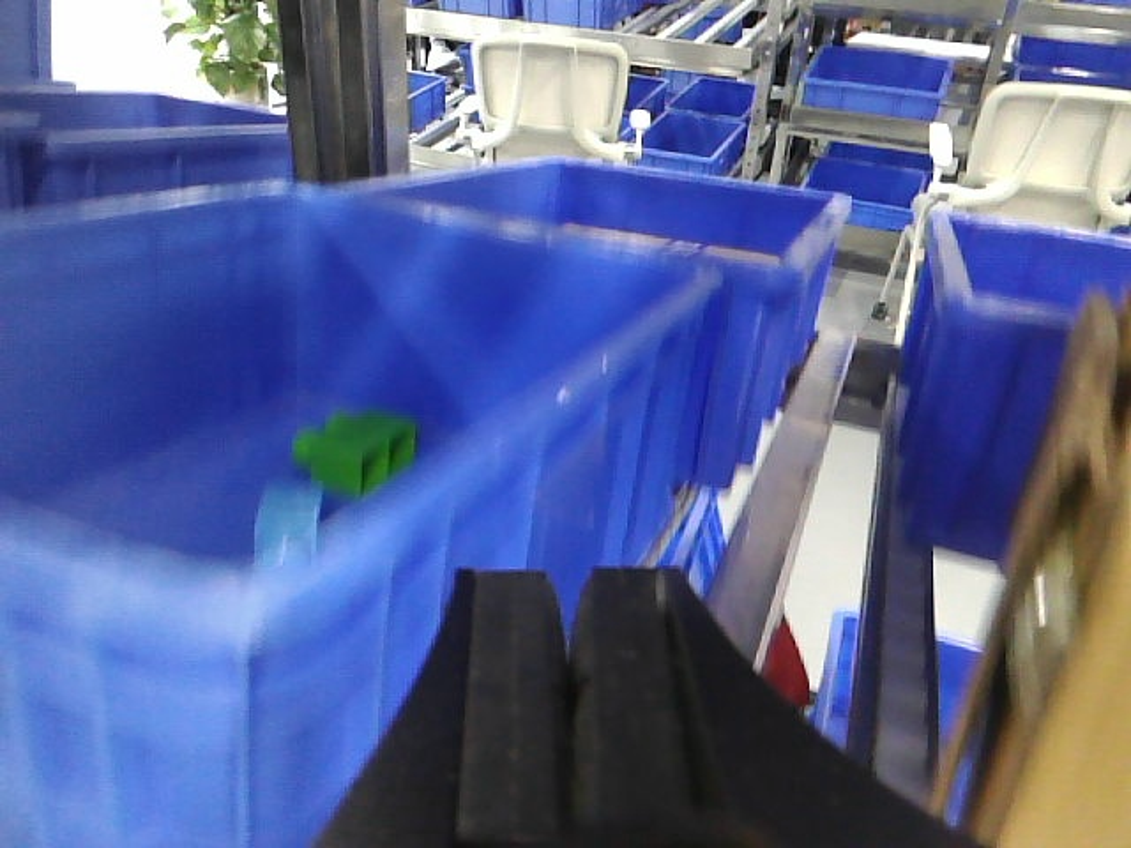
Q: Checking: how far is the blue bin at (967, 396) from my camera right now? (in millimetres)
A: 538 mm
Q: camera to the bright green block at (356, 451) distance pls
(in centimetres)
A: 54 cm
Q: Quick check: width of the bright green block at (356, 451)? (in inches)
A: 3 in
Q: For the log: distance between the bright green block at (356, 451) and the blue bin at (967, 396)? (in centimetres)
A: 38 cm
